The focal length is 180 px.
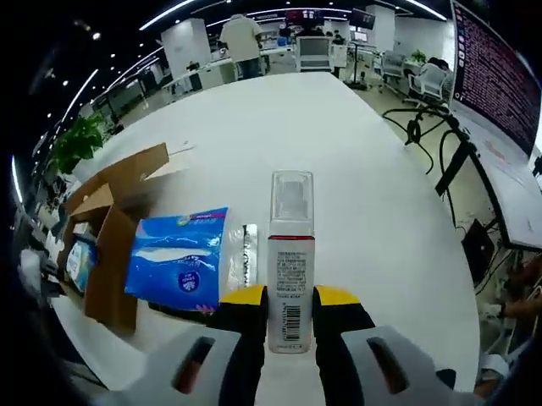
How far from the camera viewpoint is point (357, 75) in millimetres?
2530

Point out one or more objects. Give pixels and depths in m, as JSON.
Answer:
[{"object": "white table", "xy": [356, 144], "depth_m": 0.295}, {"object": "bottle", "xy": [290, 257], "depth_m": 0.097}]

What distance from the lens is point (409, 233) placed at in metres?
0.184

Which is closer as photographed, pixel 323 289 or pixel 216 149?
pixel 323 289

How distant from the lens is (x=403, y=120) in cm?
177.4

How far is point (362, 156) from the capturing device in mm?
273

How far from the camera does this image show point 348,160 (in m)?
0.271

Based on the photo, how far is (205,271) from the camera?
0.124 m

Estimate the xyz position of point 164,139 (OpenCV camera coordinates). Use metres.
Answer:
(-0.367, -0.207, 0.428)

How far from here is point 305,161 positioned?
27.8 cm

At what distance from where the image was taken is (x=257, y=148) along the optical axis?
0.314 meters

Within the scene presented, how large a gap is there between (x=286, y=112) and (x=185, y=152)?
259 millimetres

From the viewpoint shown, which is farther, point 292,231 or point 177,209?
point 177,209

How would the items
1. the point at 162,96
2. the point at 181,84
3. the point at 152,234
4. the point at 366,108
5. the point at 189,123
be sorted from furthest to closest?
the point at 162,96, the point at 181,84, the point at 189,123, the point at 366,108, the point at 152,234

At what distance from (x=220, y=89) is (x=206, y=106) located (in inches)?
8.91

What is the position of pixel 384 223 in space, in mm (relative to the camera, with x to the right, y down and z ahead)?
(124, 21, 198)

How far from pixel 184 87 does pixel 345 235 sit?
15.513 feet

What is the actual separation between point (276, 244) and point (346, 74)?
411.2 centimetres
